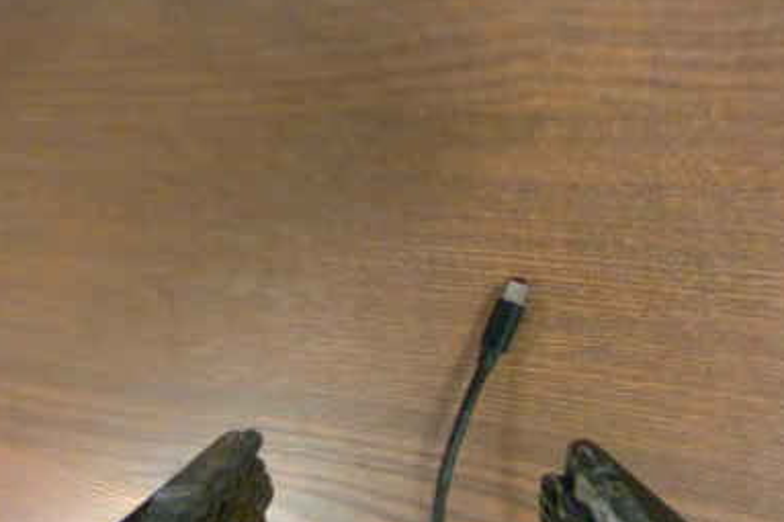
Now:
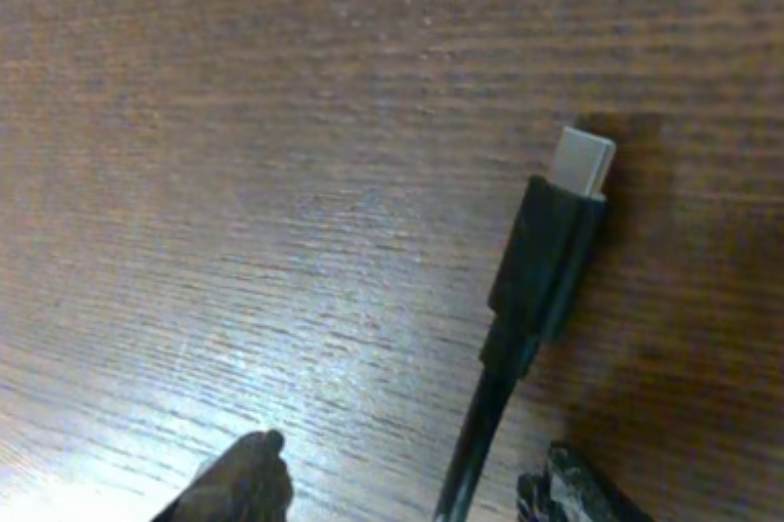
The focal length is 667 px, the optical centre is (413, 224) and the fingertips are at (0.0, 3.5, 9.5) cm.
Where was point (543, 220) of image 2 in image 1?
[500, 310]
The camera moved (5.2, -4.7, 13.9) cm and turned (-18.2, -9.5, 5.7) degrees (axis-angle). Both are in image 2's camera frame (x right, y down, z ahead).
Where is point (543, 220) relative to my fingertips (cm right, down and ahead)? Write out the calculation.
Same point in image 1: (500, 310)
Lens distortion: small
With the camera's turn undone = (500, 310) rotated by (18.2, 9.5, -5.7) degrees = (616, 80)
Disparity in y = 80 - 220 = -140 px
Pixels from centre = 80 - 224 = -144 px
Depth = (focal length · move down - pixels from centre · move ahead) / disparity = (667 · (-4.7) - (-144) · 13.9) / (-140) = (-3134.9 - (-2001.6)) / (-140) = -1133.3 / (-140) = 8.1 cm
Right of the camera = (x - centre x) · depth / focal length = (543 - 413) · 8.1 / 667 = 1.6 cm
Down from the camera = (y - centre y) · depth / focal length = (220 - 224) · 8.1 / 667 = 0.0 cm
From the fingertips = (right, down, depth) - fingertips = (1.6, 0.0, 8.1) - (0.0, 3.5, 9.5) = (1.6, -3.5, -1.4) cm
Between the fingers? no
